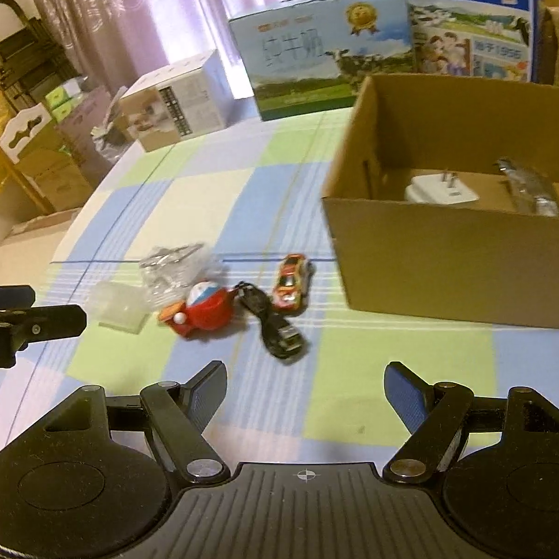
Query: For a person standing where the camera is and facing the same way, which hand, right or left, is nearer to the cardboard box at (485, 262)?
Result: Right
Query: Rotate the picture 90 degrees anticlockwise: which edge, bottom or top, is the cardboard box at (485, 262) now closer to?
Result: Top
